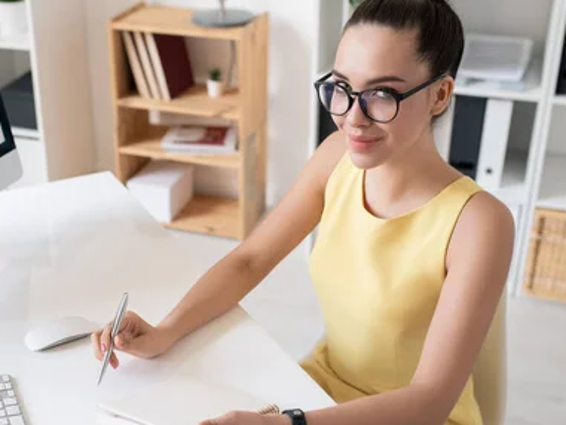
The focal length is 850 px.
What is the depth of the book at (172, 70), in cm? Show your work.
Endpoints: (153, 33), (174, 98)
Actual size ~ 25.5 cm
Apparent size = sqrt((174 - 153)**2 + (98 - 33)**2) = 68 px
Distance from the camera = focal length * actual size / apparent size = 850 * 25.5 / 68 = 318.8 cm
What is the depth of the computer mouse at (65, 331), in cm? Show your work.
Endpoints: (24, 343), (92, 321)
Actual size ~ 12.5 cm
Apparent size = sqrt((92 - 24)**2 + (343 - 321)**2) = 71 px
Distance from the camera = focal length * actual size / apparent size = 850 * 12.5 / 71 = 149.6 cm
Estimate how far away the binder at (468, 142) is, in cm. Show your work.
Endpoints: (471, 97), (462, 172)
Actual size ~ 25.6 cm
Apparent size = sqrt((471 - 462)**2 + (172 - 97)**2) = 76 px
Distance from the camera = focal length * actual size / apparent size = 850 * 25.6 / 76 = 286.3 cm
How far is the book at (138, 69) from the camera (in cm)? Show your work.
Endpoints: (123, 31), (146, 98)
Actual size ~ 26.4 cm
Apparent size = sqrt((146 - 123)**2 + (98 - 31)**2) = 71 px
Distance from the camera = focal length * actual size / apparent size = 850 * 26.4 / 71 = 316.1 cm
